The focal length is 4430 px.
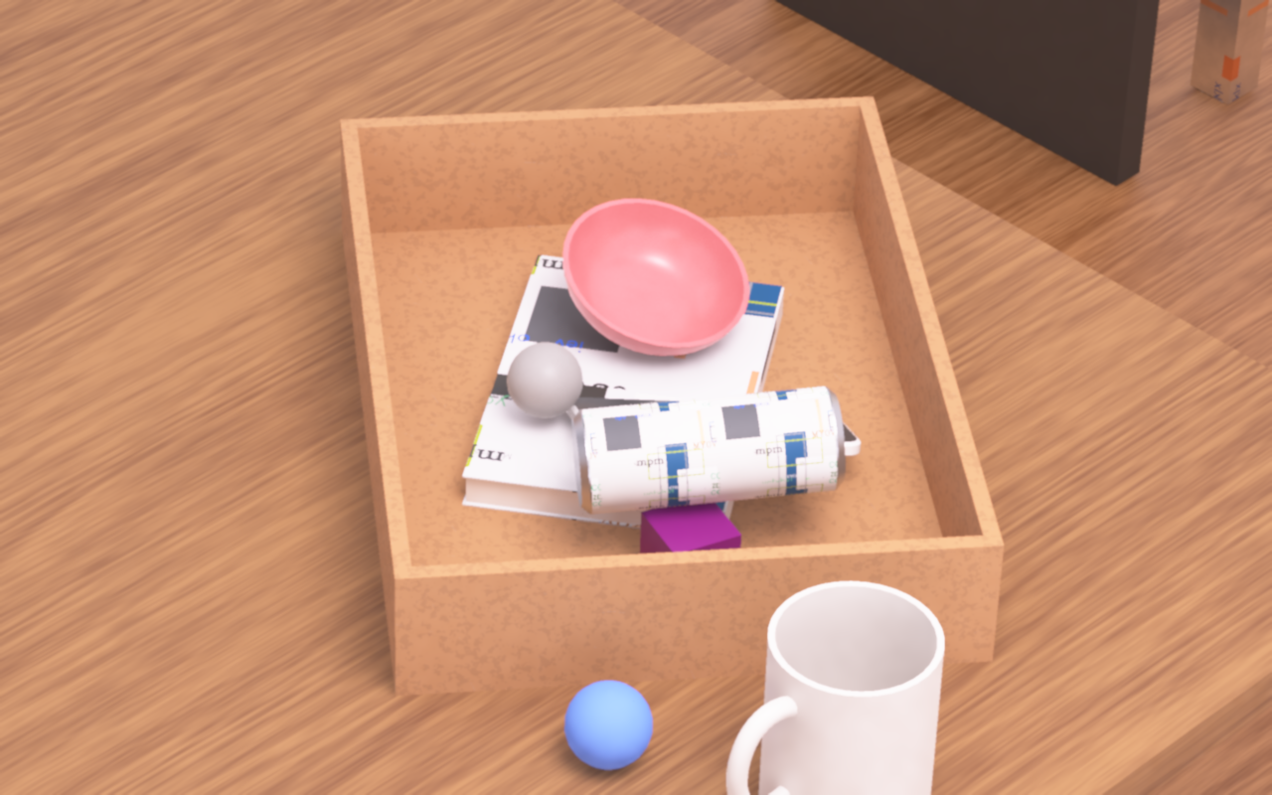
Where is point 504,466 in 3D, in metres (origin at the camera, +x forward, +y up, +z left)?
(2.302, -0.036, 0.068)

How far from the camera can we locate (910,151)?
377.3 centimetres

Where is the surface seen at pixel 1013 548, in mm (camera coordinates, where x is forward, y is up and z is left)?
(2296, -78, -195)

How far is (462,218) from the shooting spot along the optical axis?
2.50m

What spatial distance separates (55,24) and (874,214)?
0.54m

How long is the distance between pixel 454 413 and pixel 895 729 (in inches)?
15.77

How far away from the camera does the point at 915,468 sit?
2.34m

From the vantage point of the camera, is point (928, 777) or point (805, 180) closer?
point (928, 777)

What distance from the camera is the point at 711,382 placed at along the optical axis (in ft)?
7.76

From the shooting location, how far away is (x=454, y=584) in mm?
2152

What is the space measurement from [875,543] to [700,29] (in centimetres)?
178.6

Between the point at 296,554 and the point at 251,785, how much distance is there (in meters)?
0.18

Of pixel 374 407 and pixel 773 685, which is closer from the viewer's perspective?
pixel 773 685

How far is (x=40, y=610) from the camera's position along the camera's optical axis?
2.23m

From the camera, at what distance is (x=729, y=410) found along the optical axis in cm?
222.7

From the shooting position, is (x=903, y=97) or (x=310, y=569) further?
(x=903, y=97)

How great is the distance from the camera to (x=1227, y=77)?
3.82 meters
